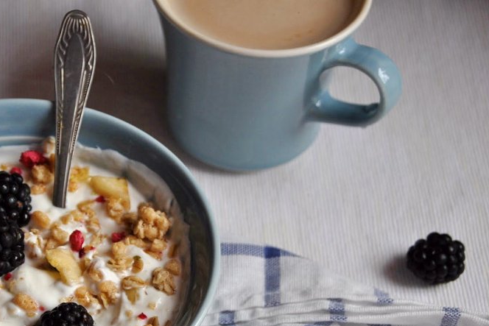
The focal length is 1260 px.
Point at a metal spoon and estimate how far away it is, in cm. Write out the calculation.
Pixel: (70, 92)
Edge pixels: (60, 207), (79, 11)
Size in the image = sqrt((79 - 60)**2 + (207 - 11)**2) = 197 px
Actual size ~ 8.2 cm
Distance from the camera = focal length * actual size / size in the image = 1260 * 8.2 / 197 = 52.4 cm
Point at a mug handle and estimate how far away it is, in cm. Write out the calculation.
Pixel: (372, 71)
Edge pixels: (328, 122), (385, 54)
Size in the image = sqrt((385 - 328)**2 + (122 - 54)**2) = 89 px
Actual size ~ 3.9 cm
Distance from the camera = focal length * actual size / size in the image = 1260 * 3.9 / 89 = 55.2 cm
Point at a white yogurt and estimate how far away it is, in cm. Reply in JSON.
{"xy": [29, 274], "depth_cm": 49.9}
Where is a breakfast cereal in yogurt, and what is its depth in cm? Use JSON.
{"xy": [20, 276], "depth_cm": 49.7}
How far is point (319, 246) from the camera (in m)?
0.582
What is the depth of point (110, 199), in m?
0.529
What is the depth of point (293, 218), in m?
0.591
